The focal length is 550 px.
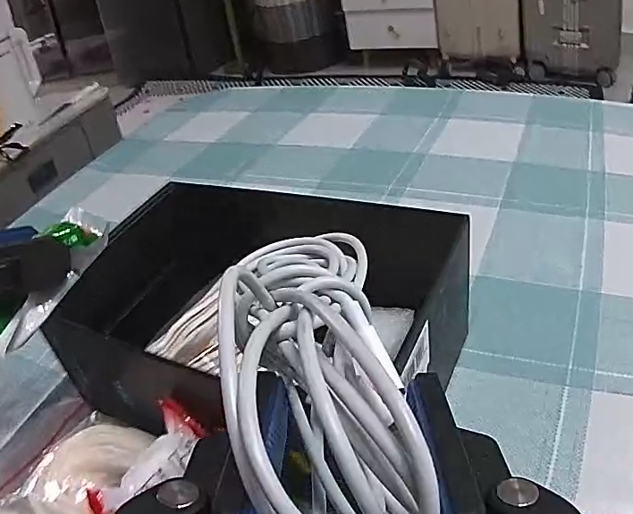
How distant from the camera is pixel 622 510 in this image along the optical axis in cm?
18.0

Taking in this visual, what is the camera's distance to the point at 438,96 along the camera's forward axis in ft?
1.82

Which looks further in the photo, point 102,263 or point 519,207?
point 519,207

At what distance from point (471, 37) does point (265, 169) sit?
1.57 meters

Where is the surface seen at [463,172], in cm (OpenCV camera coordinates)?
(11.4, -6.6, 41.5)

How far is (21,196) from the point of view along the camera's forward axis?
0.97 metres

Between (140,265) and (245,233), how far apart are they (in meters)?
0.06

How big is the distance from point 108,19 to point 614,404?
2.67 metres

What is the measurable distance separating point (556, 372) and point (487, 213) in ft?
0.49

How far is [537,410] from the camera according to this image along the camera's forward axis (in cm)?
23.1

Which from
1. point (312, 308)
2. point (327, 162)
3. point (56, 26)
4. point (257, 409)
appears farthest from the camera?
point (56, 26)

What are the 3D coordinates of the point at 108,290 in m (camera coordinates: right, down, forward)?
(-0.110, 0.018, 0.276)

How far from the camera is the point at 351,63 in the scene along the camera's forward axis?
6.858 feet

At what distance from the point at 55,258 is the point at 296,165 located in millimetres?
307

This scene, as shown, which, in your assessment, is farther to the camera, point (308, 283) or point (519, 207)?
point (519, 207)

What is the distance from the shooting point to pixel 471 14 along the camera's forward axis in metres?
1.70

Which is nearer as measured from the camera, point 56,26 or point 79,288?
point 79,288

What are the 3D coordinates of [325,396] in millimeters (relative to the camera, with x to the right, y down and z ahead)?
(2, 27, 106)

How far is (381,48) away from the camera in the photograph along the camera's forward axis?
76.64 inches

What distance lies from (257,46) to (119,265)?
7.129ft

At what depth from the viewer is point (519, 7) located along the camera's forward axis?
1627mm

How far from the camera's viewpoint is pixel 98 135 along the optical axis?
1.15m

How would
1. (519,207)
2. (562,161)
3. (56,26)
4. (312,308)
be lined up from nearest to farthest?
(312,308) < (519,207) < (562,161) < (56,26)
